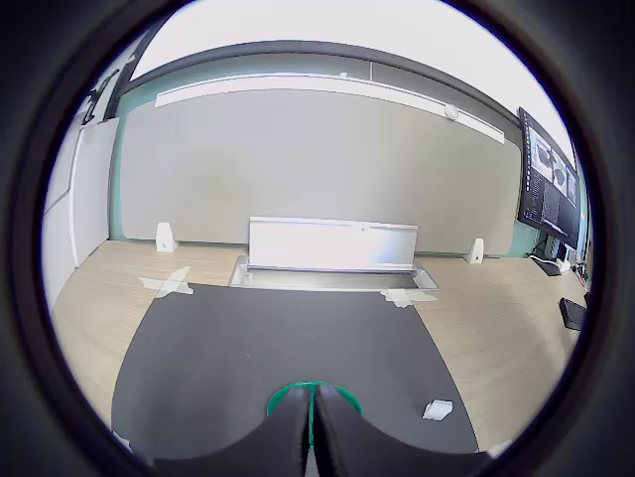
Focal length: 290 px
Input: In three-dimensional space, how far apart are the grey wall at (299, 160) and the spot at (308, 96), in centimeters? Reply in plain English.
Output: The distance of the grey wall at (299, 160) from the spot at (308, 96) is about 11.9 centimetres.
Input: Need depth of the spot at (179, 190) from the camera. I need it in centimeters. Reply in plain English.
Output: The spot at (179, 190) lies at roughly 45.5 centimetres from the camera.
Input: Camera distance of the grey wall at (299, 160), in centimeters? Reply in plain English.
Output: Along the camera's viewing axis, the grey wall at (299, 160) is 45.6 centimetres out.
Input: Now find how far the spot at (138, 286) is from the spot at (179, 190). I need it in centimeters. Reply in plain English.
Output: The Euclidean distance from the spot at (179, 190) to the spot at (138, 286) measures 20.3 centimetres.
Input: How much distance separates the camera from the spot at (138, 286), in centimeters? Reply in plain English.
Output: The depth at the spot at (138, 286) is 35.3 centimetres.
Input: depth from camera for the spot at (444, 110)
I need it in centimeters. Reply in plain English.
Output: The spot at (444, 110) appears at a camera distance of 42.6 centimetres.
